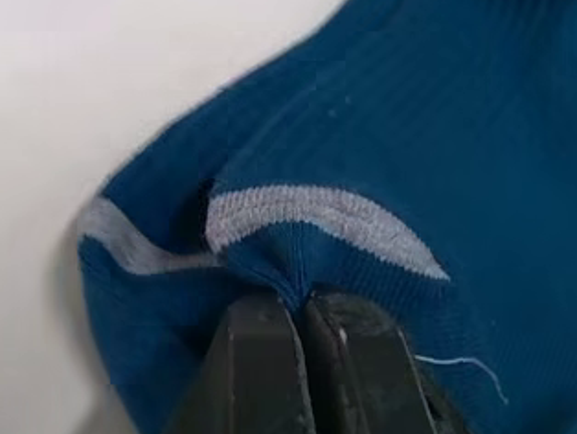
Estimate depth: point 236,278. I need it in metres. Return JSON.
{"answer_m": 0.097}
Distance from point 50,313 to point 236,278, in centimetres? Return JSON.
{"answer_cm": 3.0}
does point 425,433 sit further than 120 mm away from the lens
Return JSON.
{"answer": false}
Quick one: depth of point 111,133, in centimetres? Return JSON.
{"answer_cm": 12.8}
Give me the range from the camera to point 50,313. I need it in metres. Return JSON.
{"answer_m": 0.106}
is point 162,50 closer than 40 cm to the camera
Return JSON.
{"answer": true}
